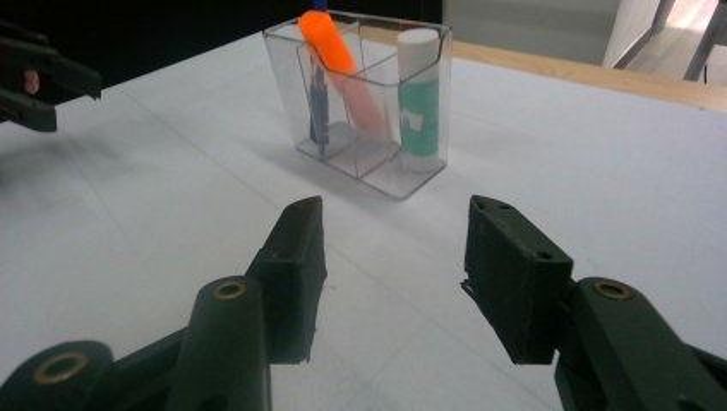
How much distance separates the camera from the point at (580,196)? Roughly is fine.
10 inches
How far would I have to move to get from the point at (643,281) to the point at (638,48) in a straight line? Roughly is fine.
86 inches
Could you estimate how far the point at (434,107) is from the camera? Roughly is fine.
9 inches
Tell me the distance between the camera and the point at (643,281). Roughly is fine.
8 inches
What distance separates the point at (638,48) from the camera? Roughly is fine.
72 inches
